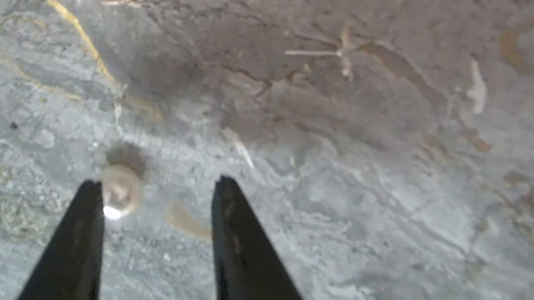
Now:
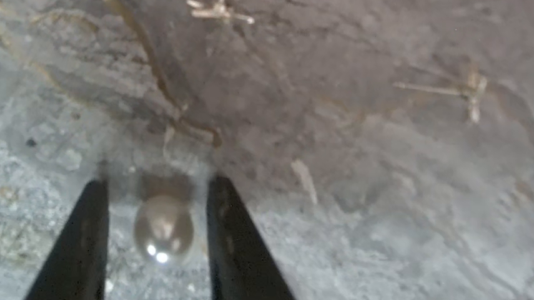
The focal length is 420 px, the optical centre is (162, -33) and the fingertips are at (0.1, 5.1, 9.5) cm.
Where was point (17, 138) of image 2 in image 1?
[3, 122]
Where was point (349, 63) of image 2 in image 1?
[246, 37]
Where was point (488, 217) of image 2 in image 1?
[410, 174]
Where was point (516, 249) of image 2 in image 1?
[447, 205]
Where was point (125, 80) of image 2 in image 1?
[74, 66]
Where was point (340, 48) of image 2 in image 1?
[235, 24]
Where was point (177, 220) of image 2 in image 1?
[130, 185]
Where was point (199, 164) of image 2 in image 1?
[147, 137]
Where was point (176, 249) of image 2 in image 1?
[129, 208]
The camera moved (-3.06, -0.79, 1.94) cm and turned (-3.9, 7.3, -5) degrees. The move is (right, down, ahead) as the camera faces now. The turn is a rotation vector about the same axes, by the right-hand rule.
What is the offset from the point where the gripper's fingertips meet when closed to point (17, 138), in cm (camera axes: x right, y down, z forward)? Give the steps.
Match in image 1: (3, 122)
Lens distortion: small
With the camera's turn undone = (3, 122) rotated by (3.9, -7.3, 5) degrees = (-70, 81)
Parallax in x = -70 - 17 = -87 px
Pixels from centre = -70 - 162 = -232 px
Depth = (focal length × move right - pixels from centre × move ahead) / parallax = (420 × (-3.06) - (-232) × 1.94) / (-87) = (-1285.2 - (-450.08)) / (-87) = -835.12 / (-87) = 9.6 cm
Right of the camera ≈ -3.3 cm
Down from the camera ≈ 3.7 cm
Offset = (right, down, depth) - fingertips = (-3.3, 3.7, 9.6) - (0.1, 5.1, 9.5) = (-3.4, -1.4, 0.1) cm
Between the fingers? maybe
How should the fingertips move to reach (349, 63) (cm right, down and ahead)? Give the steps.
Match in image 1: (246, 37)
Lens distortion: small
With the camera's turn undone = (246, 37) rotated by (3.9, -7.3, 5) degrees = (186, 12)
Parallax in x = 186 - 349 = -163 px
Pixels from centre = 186 - 162 = 24 px
Depth = (focal length × move right - pixels from centre × move ahead) / parallax = (420 × (-3.06) - 24 × 1.94) / (-163) = (-1285.2 - 46.56) / (-163) = -1331.76 / (-163) = 8.2 cm
Right of the camera = (x - centre x) × depth / focal length = (349 - 162) × 8.2 / 420 = 3.7 cm
Down from the camera = (y - centre y) × depth / focal length = (63 - (-33)) × 8.2 / 420 = 1.9 cm
Offset = (right, down, depth) - fingertips = (3.7, 1.9, 8.2) - (0.1, 5.1, 9.5) = (3.6, -3.2, -1.3) cm
Between the fingers? no
